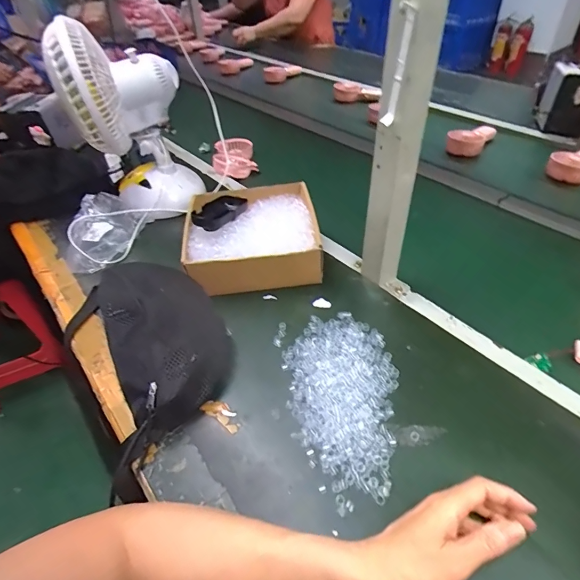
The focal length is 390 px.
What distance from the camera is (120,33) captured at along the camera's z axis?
187.3 centimetres

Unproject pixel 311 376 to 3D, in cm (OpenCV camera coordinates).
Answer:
(2.6, 10.5, 47.7)

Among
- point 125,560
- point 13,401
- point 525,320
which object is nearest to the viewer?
point 125,560

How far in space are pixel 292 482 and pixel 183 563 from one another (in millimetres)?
127

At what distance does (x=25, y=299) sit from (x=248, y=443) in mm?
973

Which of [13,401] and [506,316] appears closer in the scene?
[506,316]

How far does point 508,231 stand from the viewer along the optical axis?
2.311 ft

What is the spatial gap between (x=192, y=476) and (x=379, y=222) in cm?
38.8

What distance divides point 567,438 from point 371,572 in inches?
10.32

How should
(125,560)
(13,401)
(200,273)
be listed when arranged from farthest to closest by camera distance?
(13,401)
(200,273)
(125,560)

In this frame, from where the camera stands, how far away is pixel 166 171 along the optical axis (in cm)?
76.7

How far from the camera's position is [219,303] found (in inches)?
23.39

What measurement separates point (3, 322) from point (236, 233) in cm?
125.2

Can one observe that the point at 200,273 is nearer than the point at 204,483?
No

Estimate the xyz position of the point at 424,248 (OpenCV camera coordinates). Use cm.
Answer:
(25.2, -7.7, 73.8)

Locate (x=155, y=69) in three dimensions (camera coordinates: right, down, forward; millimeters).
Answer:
(-232, -380, 680)

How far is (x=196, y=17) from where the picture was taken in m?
2.023

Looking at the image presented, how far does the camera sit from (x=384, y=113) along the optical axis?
0.457m

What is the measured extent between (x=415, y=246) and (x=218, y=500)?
542mm

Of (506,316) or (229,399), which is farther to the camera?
(506,316)

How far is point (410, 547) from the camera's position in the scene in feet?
1.001

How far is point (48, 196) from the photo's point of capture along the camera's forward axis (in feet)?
2.769

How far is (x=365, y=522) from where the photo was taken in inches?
14.59
